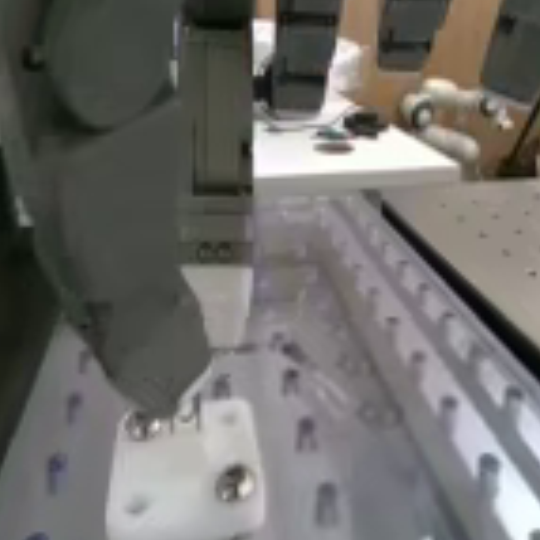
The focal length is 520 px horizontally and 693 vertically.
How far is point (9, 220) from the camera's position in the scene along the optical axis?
10.00 inches

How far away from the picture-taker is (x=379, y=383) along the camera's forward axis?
182 mm

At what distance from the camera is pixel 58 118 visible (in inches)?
2.70

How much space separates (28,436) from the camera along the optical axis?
0.16m

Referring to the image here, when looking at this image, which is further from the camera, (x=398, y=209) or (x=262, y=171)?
(x=262, y=171)

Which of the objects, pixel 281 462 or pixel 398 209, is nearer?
pixel 281 462

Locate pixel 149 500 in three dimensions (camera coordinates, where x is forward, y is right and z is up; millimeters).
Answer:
(130, -30, -43)

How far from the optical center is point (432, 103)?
7.786ft

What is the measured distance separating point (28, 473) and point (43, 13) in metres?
0.12

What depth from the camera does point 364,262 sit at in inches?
10.36

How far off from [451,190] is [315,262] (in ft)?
0.50

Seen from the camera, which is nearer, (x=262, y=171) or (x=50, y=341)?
(x=50, y=341)

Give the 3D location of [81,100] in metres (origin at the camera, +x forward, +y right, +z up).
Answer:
(0.066, -0.024, 0.016)

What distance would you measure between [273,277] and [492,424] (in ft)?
0.39

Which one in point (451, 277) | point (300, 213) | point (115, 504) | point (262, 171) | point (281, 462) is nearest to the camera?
point (115, 504)

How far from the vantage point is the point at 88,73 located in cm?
6.5

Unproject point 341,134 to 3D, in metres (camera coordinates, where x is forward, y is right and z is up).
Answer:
(0.815, 0.115, 0.163)

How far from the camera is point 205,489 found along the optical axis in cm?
13.3

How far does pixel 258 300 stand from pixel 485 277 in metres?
0.11

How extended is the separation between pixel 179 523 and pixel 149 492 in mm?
11

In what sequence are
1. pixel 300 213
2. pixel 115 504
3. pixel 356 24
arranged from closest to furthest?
pixel 115 504, pixel 300 213, pixel 356 24

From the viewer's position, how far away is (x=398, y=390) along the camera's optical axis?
178 mm

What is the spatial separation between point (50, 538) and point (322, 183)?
1.787 feet
